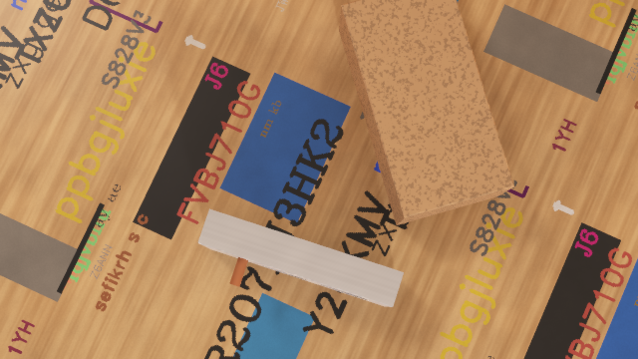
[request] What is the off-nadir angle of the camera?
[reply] 7 degrees
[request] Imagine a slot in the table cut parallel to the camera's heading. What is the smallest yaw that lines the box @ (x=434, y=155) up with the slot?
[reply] 17 degrees
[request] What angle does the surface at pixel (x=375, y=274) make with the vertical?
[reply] 90 degrees
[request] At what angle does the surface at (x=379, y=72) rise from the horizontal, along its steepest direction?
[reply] 0 degrees
